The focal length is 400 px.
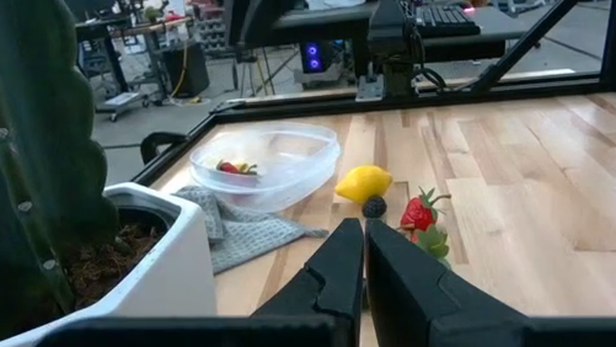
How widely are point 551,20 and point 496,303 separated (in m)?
0.762

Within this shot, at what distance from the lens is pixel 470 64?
1045 millimetres

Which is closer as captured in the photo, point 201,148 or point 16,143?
point 16,143

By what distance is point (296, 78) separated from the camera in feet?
11.374

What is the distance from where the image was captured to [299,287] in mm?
67

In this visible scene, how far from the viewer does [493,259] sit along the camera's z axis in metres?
0.338

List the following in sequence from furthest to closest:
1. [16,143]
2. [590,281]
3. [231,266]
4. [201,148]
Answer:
[201,148]
[231,266]
[590,281]
[16,143]

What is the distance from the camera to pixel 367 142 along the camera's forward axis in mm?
620

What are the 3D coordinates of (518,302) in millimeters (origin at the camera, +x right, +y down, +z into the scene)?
(158, 96, 291)

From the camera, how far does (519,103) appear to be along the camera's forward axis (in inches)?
27.01

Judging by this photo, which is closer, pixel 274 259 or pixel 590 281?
pixel 590 281

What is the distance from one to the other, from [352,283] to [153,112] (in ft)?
13.720

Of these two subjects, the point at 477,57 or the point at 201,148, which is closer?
the point at 201,148

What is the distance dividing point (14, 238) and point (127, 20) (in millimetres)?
4502

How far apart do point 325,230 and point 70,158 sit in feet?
0.888

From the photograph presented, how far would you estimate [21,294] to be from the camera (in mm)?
166

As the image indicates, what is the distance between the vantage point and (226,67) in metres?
4.653

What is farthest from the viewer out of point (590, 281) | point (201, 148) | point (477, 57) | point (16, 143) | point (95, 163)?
point (477, 57)

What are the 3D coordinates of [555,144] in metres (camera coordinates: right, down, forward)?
(0.336, -0.039, 0.522)

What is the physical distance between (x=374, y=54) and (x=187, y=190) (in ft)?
1.359

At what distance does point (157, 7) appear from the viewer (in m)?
4.246

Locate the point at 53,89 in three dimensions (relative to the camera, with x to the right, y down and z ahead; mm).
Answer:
(-99, -33, 158)

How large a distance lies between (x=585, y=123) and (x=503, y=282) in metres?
0.402
